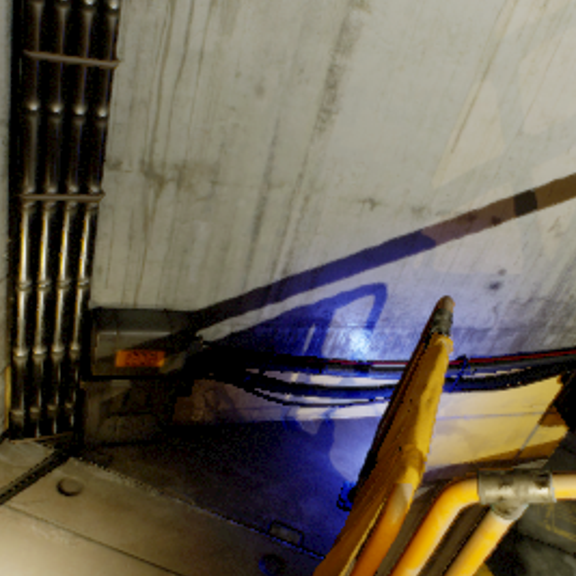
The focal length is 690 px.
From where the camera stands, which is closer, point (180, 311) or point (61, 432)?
point (180, 311)

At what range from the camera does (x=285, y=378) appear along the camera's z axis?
4.14 m

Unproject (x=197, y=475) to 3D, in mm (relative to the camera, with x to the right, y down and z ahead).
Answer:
(-484, 1055, 3806)

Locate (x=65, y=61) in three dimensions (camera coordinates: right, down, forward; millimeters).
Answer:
(-769, -785, 2682)

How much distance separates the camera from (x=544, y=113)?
3.50 metres

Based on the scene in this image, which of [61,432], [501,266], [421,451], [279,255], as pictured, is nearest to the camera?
[421,451]

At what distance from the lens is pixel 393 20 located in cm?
301

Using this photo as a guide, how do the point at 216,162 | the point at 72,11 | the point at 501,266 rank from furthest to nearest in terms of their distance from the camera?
1. the point at 501,266
2. the point at 216,162
3. the point at 72,11

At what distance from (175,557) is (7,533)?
77 centimetres

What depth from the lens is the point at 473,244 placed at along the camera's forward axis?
3.91m

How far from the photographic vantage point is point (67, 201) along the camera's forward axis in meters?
3.02

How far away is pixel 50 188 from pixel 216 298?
1.00 metres

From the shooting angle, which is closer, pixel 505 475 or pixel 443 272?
pixel 505 475

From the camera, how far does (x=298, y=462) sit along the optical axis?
13.3 ft

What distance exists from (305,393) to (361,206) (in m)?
1.24

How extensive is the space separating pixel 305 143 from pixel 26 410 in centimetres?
194

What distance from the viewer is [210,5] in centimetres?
279

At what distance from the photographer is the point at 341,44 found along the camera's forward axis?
301 centimetres

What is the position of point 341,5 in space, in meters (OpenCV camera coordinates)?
(0.24, -1.12, 2.92)

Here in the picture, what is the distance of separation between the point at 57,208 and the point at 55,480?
1.42 meters

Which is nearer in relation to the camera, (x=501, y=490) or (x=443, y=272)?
(x=501, y=490)

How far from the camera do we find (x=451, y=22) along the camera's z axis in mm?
3084

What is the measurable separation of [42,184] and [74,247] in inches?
12.9
